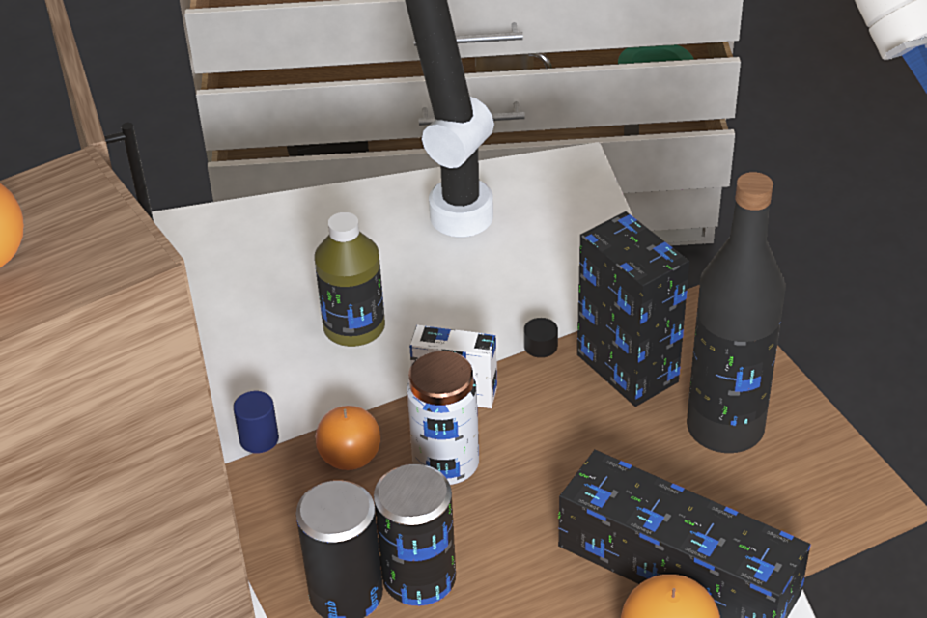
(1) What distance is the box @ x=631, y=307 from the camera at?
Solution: 1.51 metres
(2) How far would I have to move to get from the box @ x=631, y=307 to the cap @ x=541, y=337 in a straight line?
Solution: 0.15 metres
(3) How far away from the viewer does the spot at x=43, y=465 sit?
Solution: 1.15 metres
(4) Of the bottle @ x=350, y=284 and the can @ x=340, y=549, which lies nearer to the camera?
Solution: The can
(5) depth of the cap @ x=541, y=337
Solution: 1.63 metres
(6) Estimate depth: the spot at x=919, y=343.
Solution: 2.59 metres
